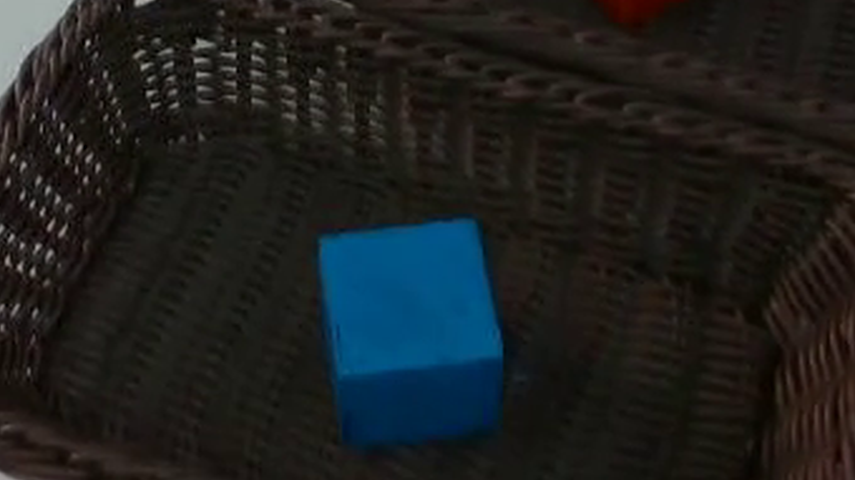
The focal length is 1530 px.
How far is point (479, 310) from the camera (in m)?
0.450
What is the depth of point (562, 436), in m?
0.479
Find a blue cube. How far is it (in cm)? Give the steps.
Location: (408, 312)
Edges: (399, 226), (426, 440)
Span in pixels = √((426 − 399)² + (440 − 226)²) = 216 px
True span ≈ 6.8 cm
Distance from the camera = focal length × true span / span in pixels = 1530 × 6.8 / 216 = 48.2 cm
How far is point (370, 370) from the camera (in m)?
0.441
